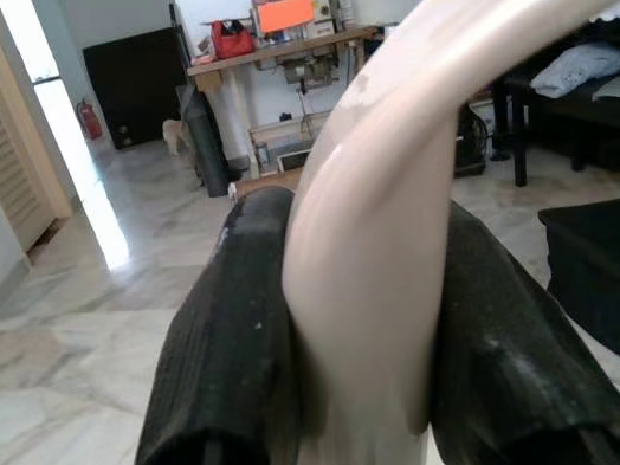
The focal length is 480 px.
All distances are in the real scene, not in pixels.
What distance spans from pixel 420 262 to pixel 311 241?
0.01 metres

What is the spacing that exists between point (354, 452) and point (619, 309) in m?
1.13

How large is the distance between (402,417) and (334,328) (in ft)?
0.07

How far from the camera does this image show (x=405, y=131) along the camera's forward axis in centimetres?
6.1

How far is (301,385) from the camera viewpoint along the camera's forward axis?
0.06 metres

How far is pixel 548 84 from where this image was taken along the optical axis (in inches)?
56.37

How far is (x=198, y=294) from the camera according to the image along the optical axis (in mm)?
63

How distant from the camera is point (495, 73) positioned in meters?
0.06

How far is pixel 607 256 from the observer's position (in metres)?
1.01

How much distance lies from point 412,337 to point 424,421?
1.7 centimetres

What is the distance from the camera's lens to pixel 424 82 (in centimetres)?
6.2

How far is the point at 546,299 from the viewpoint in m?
0.07

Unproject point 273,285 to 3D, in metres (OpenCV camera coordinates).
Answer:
(-0.005, 0.007, 0.062)

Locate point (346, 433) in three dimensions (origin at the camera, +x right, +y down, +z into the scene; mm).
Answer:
(5, 28, 69)

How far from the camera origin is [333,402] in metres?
0.07

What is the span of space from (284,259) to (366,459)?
0.03 metres

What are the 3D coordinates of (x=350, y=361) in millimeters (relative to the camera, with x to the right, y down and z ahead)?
(5, 16, 63)
